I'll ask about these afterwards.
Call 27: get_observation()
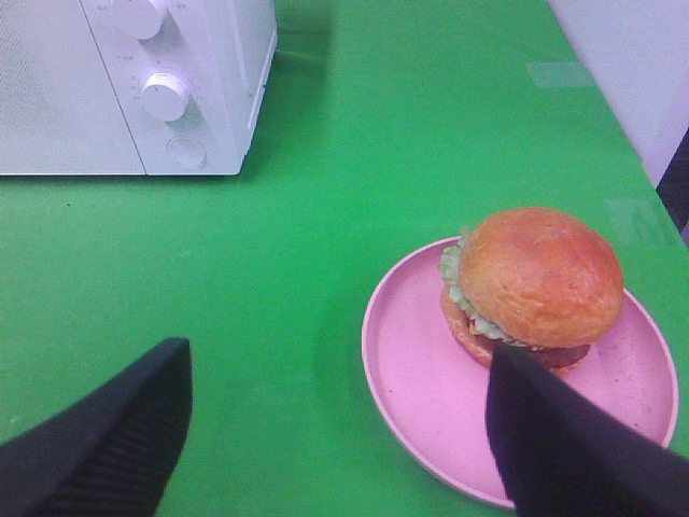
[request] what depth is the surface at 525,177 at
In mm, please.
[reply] approximately 538 millimetres
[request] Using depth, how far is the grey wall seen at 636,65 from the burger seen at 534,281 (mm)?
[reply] approximately 370 millimetres
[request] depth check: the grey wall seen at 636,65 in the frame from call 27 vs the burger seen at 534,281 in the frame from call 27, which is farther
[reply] the grey wall
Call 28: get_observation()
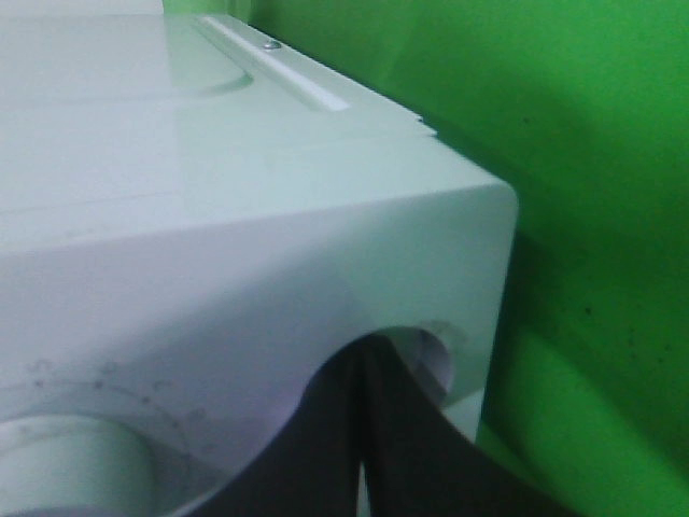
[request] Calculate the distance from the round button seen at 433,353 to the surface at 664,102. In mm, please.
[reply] approximately 64 millimetres
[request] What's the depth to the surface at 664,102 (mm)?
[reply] approximately 94 millimetres
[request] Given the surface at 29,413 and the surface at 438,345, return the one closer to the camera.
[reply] the surface at 29,413
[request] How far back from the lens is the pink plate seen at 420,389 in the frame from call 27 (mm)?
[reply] approximately 378 millimetres
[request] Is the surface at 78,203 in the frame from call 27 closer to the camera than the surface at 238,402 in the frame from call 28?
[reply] no
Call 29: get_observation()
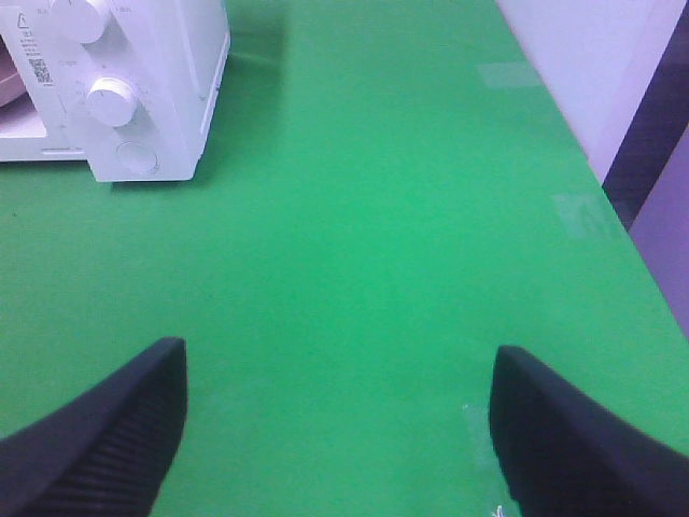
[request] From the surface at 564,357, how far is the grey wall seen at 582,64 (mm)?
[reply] approximately 339 millimetres
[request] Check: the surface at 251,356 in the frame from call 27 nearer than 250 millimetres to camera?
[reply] no
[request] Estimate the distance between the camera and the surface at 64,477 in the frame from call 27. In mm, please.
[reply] approximately 69 millimetres
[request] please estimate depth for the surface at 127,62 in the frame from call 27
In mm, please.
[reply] approximately 436 millimetres
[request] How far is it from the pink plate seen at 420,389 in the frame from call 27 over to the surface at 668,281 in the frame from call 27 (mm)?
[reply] approximately 235 millimetres
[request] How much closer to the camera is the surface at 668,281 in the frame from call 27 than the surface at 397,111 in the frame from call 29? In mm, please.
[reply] 177 millimetres
